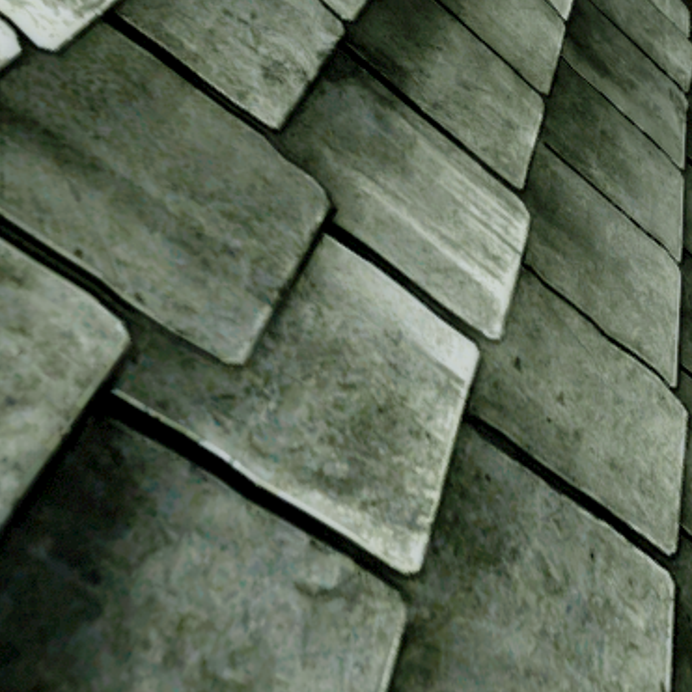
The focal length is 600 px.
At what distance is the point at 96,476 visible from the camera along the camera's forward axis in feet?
3.31

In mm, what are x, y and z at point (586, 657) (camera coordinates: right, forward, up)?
(592, 1459, -778)

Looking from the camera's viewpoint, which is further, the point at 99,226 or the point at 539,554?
the point at 539,554

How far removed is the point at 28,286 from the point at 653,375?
2.01 meters

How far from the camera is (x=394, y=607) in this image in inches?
48.4

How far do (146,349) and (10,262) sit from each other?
30 centimetres

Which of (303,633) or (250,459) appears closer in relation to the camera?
(303,633)

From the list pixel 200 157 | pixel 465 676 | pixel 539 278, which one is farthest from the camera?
pixel 539 278

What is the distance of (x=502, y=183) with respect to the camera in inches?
87.9

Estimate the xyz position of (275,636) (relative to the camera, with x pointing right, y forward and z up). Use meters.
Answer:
(-0.13, 1.05, -0.55)

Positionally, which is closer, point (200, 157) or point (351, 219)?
point (200, 157)

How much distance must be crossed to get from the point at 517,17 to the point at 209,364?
7.84ft

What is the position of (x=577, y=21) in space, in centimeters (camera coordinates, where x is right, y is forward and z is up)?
(107, 331, 150)

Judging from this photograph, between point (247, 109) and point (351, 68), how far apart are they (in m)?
0.53

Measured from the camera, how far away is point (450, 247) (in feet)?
6.27

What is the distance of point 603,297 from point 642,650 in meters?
1.20

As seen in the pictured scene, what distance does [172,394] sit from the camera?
1169 mm

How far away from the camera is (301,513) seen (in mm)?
1202

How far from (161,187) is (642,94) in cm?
279

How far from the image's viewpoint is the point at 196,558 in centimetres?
103

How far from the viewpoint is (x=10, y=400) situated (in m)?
0.98

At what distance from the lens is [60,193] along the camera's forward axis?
1242mm

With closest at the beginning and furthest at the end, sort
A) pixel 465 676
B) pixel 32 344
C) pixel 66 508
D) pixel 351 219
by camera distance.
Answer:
1. pixel 66 508
2. pixel 32 344
3. pixel 465 676
4. pixel 351 219
